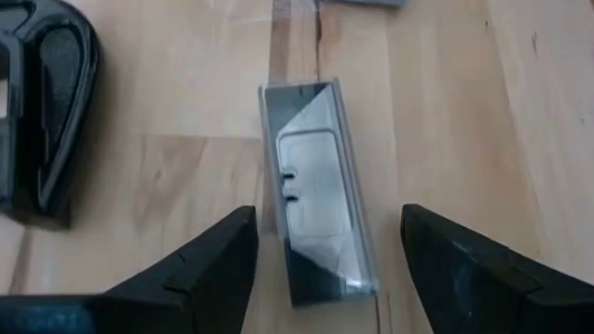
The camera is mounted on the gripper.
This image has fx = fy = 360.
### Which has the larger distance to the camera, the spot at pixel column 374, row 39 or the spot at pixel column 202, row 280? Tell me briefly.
Looks like the spot at pixel column 374, row 39.

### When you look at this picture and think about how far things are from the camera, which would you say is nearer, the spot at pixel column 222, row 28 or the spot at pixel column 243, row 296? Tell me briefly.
The spot at pixel column 243, row 296, I think.

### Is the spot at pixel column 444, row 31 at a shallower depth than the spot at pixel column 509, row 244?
no

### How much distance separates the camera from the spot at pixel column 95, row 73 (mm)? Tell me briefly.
I'd estimate 109 mm.

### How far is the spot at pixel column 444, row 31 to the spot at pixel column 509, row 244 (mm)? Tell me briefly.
I'd say 80 mm.

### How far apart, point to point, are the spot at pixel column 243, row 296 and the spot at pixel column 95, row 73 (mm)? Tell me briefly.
Somewhere around 80 mm.

